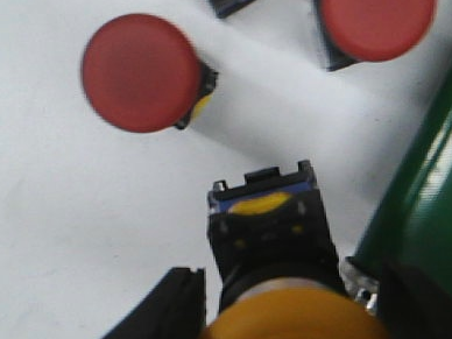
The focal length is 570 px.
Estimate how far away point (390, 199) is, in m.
0.212
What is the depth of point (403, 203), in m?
0.207
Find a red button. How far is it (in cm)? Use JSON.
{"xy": [140, 63], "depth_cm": 18.6}
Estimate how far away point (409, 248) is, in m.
0.208
